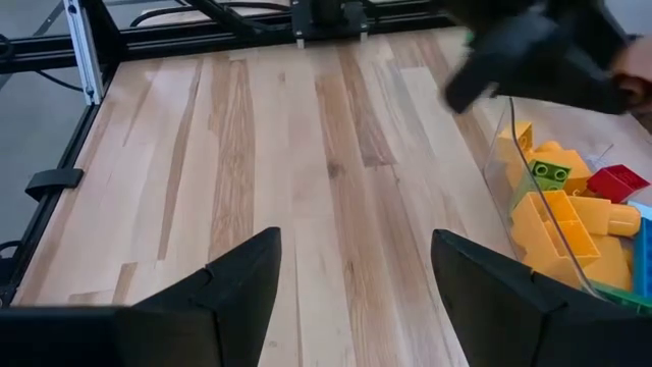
How big is the gap between the gripper tips and the yellow block near x=607, y=270?
28.1cm
